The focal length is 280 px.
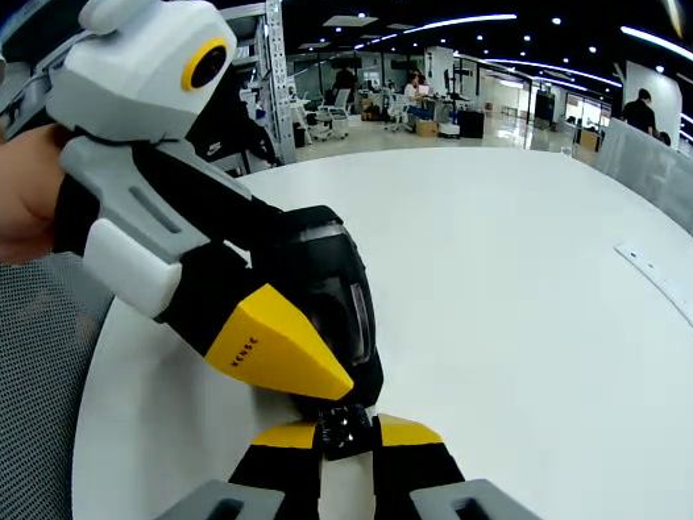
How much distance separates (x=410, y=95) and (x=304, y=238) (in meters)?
5.25

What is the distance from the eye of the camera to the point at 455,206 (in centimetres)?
31.7

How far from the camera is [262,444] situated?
0.245ft

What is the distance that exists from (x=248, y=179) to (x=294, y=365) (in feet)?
1.45

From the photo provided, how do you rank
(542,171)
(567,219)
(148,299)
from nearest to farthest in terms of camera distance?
1. (148,299)
2. (567,219)
3. (542,171)

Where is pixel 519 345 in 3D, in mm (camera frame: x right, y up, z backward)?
(114, -53, -152)

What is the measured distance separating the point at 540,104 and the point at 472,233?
21.394 ft

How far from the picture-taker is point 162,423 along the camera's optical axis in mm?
117

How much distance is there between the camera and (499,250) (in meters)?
0.24

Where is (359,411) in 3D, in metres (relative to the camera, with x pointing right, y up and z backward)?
(0.006, -0.066, -0.110)

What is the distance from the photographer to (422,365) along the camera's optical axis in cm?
14.9

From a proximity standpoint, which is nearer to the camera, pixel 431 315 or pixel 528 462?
pixel 528 462

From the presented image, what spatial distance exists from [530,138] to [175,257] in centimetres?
563.8

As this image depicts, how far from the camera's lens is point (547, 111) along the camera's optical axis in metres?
4.16

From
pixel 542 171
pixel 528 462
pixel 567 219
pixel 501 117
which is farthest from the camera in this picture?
pixel 501 117

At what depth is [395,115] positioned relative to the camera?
449.1 centimetres

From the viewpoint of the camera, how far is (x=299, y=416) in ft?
0.41

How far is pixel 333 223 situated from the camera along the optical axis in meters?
0.11

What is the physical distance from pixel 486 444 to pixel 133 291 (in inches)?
6.31

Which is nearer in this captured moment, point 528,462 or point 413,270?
point 528,462

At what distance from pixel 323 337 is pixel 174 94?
114 mm

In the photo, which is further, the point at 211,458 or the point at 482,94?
the point at 482,94

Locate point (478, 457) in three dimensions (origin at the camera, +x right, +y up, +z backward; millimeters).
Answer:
(66, -94, -99)
